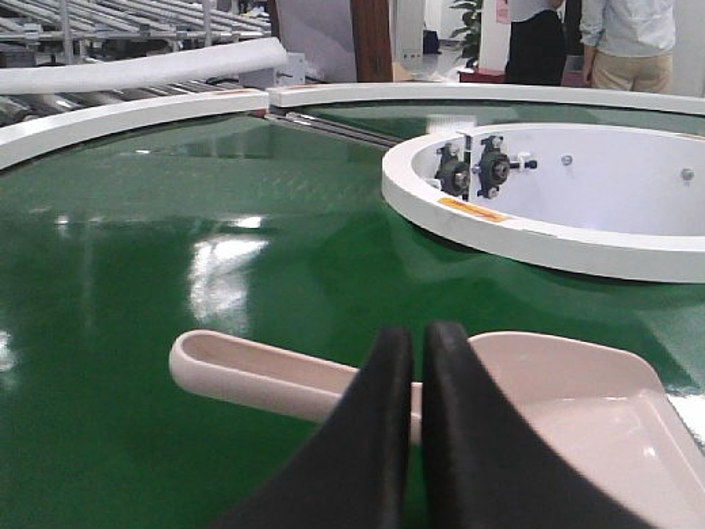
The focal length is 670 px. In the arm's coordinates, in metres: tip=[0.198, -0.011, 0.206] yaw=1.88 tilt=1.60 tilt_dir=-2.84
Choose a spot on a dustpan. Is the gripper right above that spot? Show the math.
Dustpan: pixel (598, 421)
Going straight down, the gripper lands at: (415, 368)
Offset right in the image ≈ 0.120 m
Offset up in the image ≈ 0.232 m (measured in the arm's xy plane; from this camera angle, the point appears below the landing spot)
Image right, in the arm's axes = (cos(yaw), sin(yaw)) = (cos(1.88), sin(1.88)) = (-0.304, 0.953)
Image up, in the arm's axes = (-sin(yaw), cos(yaw)) = (-0.953, -0.304)
Move = offset right × image right + offset up × image up = 0.120 × (-0.304, 0.953) + 0.232 × (-0.953, -0.304) = (-0.258, 0.044) m
New position = tip + move = (0.198, -0.011) + (-0.258, 0.044) = (-0.060, 0.033) m
Length of the move = √((-0.258)² + 0.044²) = 0.262 m
Lined up (within 0.02 m)? 0.262 ≥ 0.02, so no
